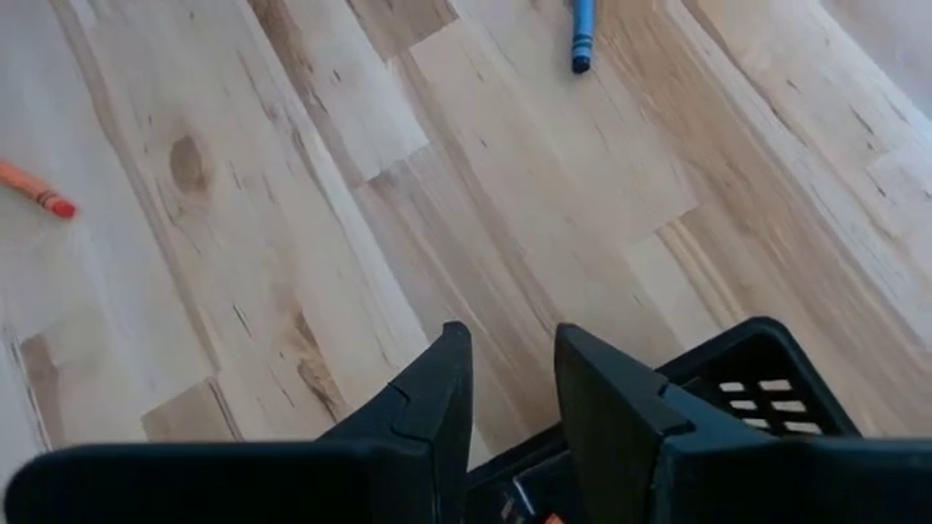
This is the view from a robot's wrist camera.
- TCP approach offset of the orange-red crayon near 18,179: 14.1cm
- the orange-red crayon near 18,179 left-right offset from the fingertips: left: 24.3cm
